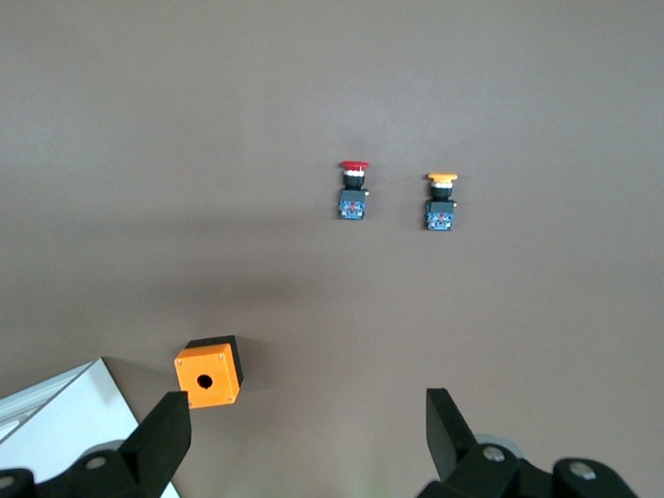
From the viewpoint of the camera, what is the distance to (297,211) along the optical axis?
1.867 ft

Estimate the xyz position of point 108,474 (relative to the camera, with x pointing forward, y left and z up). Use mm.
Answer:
(99, 56, -56)

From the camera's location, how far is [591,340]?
60.9 cm

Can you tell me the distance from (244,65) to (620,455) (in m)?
0.833

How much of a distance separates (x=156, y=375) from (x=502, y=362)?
53.6cm

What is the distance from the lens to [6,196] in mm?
563

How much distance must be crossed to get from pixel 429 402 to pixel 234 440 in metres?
0.586

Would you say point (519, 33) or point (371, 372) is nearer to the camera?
point (519, 33)

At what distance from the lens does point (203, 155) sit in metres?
0.553

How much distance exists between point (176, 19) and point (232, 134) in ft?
0.525

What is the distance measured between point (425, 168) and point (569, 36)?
0.249 metres

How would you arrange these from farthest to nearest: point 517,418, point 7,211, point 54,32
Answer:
1. point 517,418
2. point 7,211
3. point 54,32

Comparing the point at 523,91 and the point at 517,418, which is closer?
the point at 523,91

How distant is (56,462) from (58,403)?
0.225 ft

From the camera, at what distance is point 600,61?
20.83 inches

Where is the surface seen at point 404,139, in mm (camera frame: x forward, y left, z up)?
(550, -95, 152)

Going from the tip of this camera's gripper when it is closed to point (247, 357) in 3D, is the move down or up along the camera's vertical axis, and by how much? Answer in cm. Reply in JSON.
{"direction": "down", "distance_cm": 10.3}

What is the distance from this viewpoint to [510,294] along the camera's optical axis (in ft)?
1.949

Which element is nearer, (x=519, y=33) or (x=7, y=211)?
(x=519, y=33)

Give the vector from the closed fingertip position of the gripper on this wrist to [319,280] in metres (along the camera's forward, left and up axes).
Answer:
(0.425, 0.012, 0.016)

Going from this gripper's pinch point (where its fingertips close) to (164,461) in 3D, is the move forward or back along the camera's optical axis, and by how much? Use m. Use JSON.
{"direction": "back", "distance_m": 0.036}

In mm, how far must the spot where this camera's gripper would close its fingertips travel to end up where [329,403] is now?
499

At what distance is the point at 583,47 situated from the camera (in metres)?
0.526

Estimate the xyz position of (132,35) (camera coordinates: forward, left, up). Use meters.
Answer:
(0.522, 0.266, 0.282)

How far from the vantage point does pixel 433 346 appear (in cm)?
61.0

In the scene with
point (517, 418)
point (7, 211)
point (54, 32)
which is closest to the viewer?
point (54, 32)

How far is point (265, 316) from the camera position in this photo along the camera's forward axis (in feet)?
1.969
